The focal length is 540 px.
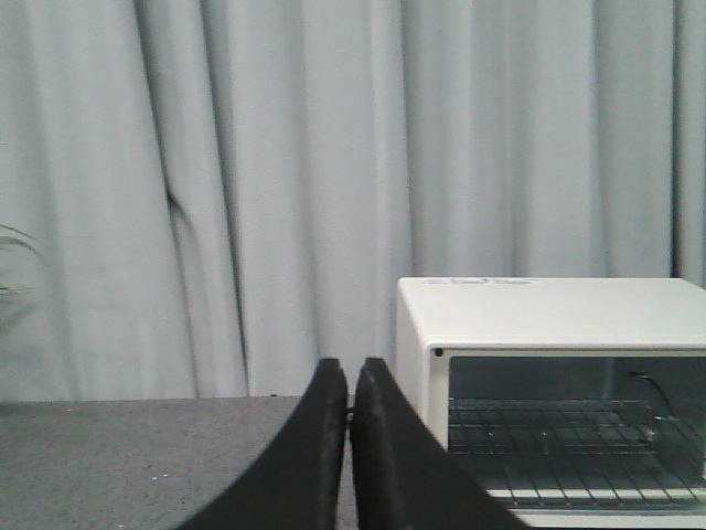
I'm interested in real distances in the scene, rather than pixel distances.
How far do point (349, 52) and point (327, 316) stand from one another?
36.9cm

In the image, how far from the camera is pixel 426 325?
519 millimetres

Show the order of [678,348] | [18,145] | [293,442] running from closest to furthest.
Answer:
1. [293,442]
2. [678,348]
3. [18,145]

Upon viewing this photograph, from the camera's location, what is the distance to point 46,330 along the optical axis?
0.763m

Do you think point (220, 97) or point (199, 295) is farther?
point (199, 295)

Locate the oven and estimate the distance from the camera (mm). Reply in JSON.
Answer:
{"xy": [552, 315], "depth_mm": 547}

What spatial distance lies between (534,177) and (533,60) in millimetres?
155

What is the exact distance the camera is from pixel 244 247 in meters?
0.749

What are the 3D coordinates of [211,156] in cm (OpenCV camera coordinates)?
(-18.9, -11.5, 72.1)

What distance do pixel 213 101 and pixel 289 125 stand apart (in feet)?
0.346

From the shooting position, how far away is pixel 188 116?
0.713 meters

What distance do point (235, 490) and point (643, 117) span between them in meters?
0.814

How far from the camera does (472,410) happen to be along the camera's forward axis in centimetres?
67.7

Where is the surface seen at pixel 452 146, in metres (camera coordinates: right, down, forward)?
(0.136, -0.132, 0.745)

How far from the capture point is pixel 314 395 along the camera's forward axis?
9.2 centimetres

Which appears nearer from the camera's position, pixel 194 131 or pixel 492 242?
pixel 194 131

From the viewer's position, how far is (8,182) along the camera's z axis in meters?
0.716

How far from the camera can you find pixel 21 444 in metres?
0.683
